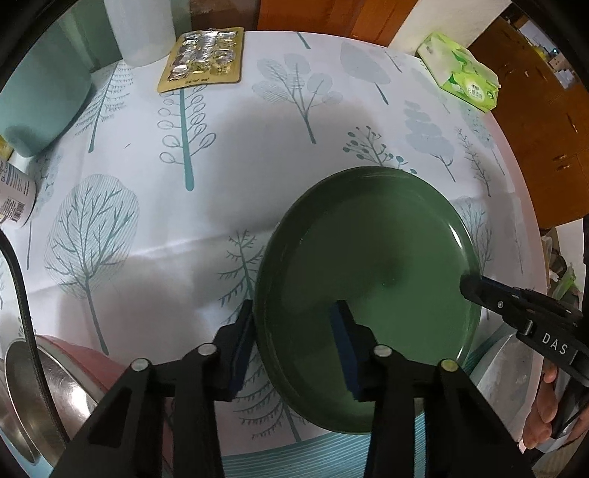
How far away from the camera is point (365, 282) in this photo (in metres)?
0.135

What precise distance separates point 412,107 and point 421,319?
0.204 m

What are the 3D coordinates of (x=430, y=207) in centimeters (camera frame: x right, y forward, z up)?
(9.9, 14.8, 2.4)

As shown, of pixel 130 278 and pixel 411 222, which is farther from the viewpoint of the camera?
pixel 411 222

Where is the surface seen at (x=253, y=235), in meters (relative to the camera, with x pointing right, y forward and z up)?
(-0.023, 0.130, 0.002)

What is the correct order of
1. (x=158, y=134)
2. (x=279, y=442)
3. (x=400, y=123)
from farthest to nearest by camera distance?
(x=400, y=123), (x=158, y=134), (x=279, y=442)

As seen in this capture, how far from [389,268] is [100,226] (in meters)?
0.192

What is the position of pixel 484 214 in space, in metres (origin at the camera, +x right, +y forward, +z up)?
(0.199, 0.180, 0.028)

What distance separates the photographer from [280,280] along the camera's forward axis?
11.9cm

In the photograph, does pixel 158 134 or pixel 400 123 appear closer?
pixel 158 134

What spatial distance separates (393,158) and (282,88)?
105 millimetres

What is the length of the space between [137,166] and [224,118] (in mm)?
70

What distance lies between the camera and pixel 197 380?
59 mm

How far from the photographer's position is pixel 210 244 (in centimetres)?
12.4

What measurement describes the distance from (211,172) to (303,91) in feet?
0.342

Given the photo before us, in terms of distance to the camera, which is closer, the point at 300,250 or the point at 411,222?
the point at 300,250

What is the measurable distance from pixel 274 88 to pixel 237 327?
0.571 feet

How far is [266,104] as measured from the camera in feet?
0.500

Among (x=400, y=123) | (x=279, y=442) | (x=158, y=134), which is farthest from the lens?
(x=400, y=123)

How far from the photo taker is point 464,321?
5.66 inches

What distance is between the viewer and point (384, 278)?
138 millimetres

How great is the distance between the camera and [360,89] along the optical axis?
0.581 ft

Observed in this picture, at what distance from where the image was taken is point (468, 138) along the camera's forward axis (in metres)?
0.204
